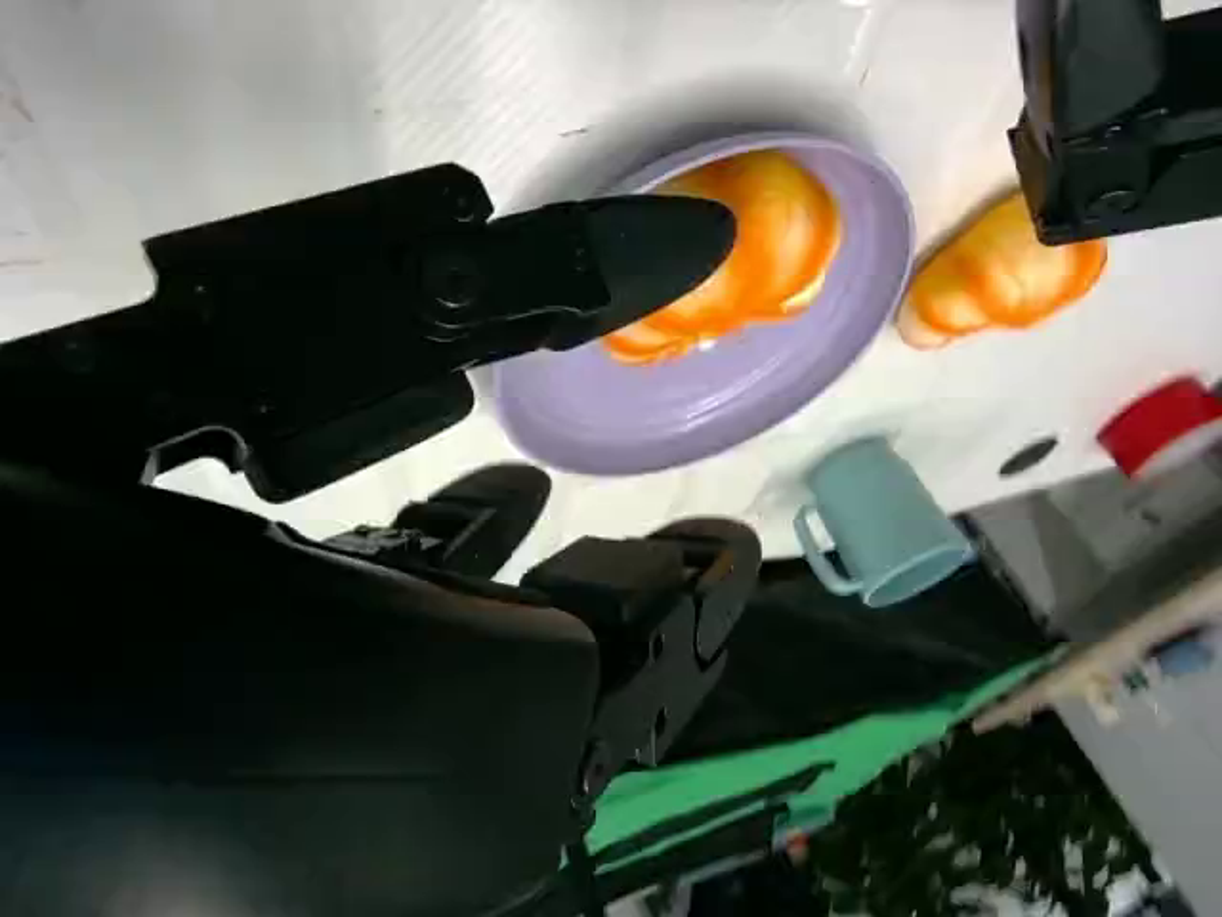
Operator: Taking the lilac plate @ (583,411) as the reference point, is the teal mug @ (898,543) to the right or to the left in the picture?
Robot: right
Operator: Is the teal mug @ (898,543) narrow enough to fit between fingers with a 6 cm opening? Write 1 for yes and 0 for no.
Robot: 0
